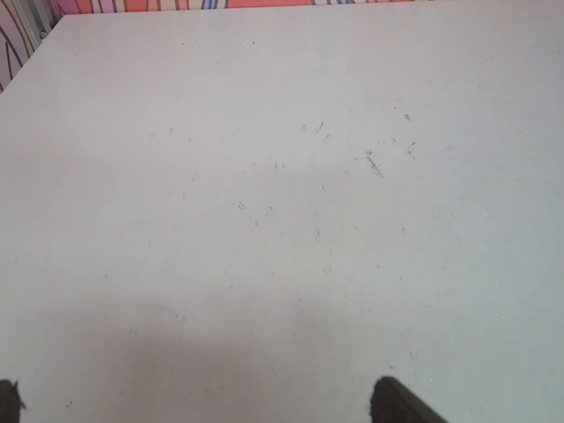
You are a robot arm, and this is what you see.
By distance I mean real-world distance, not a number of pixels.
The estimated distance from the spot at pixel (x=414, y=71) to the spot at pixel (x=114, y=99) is twenty-four centimetres.
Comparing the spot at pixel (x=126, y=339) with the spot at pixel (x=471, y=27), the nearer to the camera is the spot at pixel (x=126, y=339).
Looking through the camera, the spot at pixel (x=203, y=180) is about twenty-three centimetres away.
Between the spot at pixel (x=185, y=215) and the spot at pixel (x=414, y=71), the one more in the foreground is the spot at pixel (x=185, y=215).
